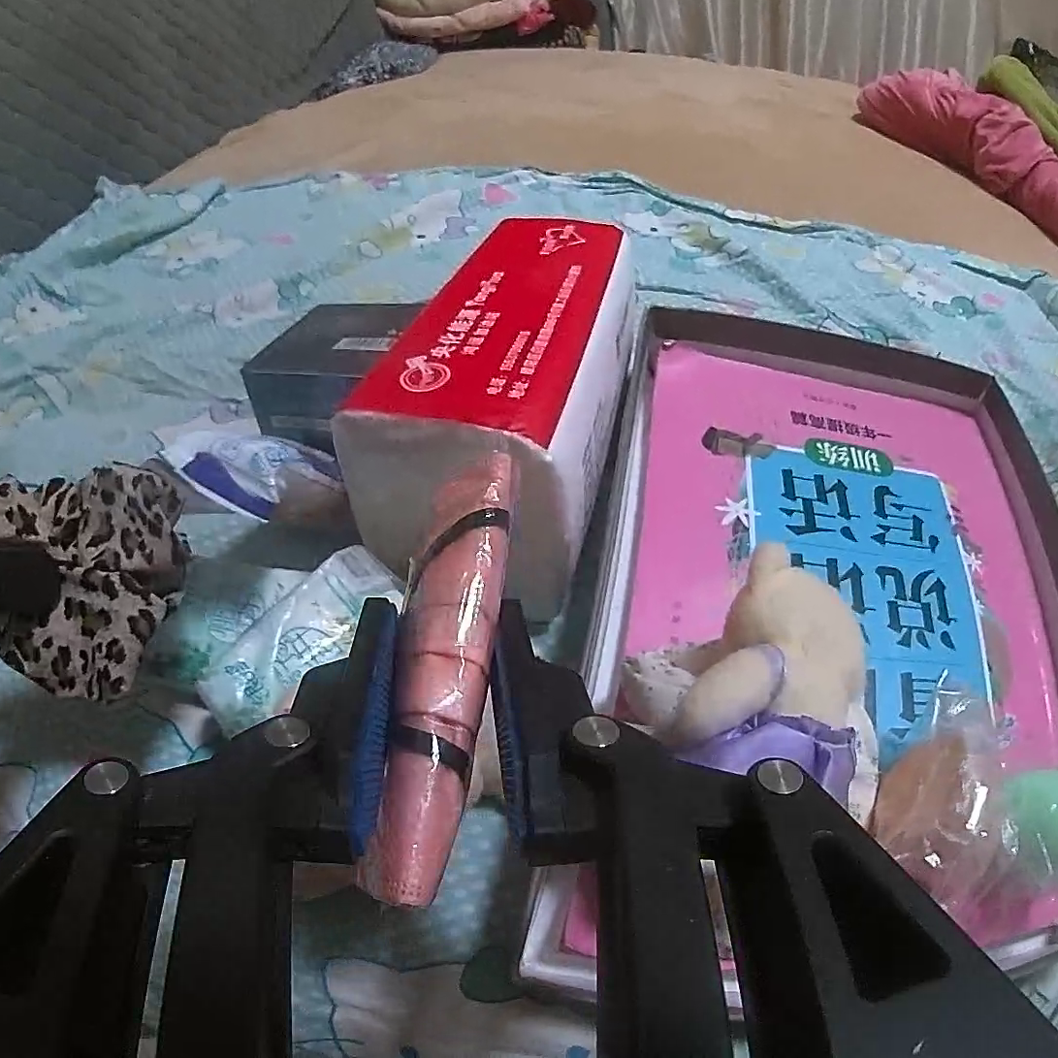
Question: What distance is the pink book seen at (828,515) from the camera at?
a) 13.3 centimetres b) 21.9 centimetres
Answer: b

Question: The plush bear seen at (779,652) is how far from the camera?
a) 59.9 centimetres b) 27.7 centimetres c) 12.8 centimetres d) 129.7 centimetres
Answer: c

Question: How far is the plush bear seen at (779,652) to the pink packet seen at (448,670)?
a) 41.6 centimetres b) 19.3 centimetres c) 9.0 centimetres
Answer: c

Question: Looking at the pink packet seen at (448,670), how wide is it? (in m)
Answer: 0.016 metres

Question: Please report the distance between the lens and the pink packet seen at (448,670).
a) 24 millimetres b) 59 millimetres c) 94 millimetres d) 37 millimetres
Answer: c

